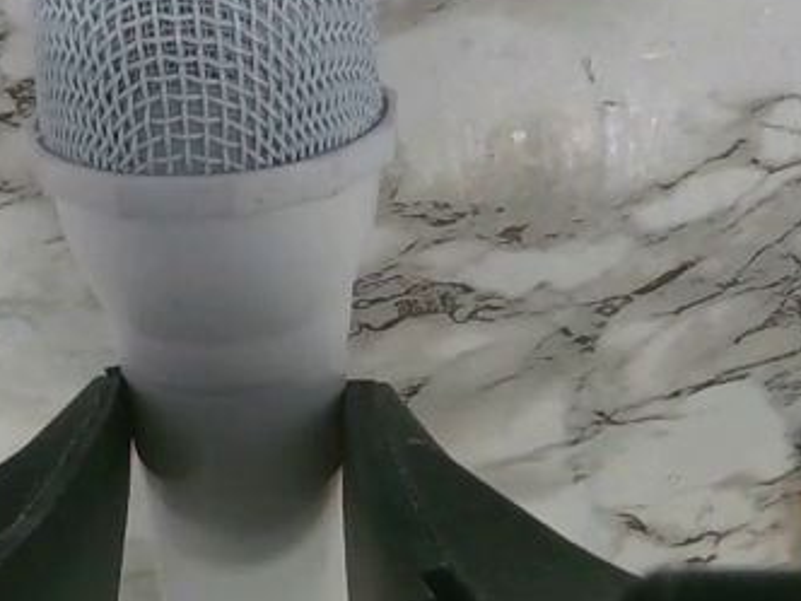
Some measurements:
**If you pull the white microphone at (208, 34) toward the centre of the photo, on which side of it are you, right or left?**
right

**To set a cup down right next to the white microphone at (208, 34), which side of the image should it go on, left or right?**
left

